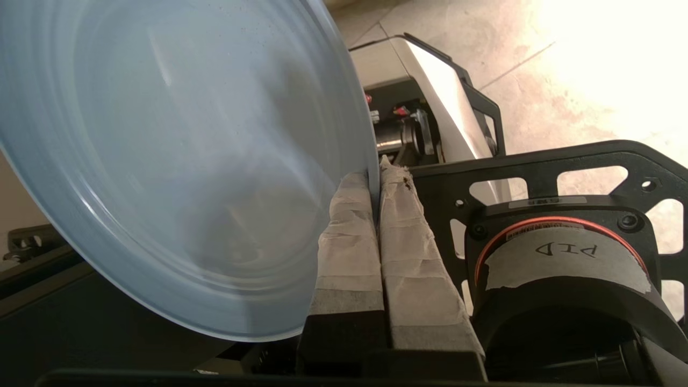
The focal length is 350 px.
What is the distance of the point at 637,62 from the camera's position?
0.853 metres

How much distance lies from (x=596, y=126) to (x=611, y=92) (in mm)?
90

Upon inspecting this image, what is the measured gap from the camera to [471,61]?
3.204 feet

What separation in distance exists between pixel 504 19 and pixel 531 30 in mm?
75

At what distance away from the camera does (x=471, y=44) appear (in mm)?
966

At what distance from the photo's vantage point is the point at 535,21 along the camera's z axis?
0.893 meters

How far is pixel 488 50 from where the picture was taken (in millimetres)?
957

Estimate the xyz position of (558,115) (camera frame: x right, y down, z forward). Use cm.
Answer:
(58.3, -21.8, 94.9)

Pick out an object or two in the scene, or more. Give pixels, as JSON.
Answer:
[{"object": "black metal bracket", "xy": [564, 166]}, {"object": "round black housing", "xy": [559, 274]}]

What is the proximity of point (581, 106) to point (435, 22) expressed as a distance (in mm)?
458

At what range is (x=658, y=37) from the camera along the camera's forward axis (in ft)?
2.691

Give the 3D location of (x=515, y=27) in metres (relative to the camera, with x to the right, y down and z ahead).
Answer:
(0.448, -0.445, 0.917)

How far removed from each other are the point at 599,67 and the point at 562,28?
0.140m

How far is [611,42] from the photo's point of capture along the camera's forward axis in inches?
33.68

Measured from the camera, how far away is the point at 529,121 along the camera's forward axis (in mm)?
981
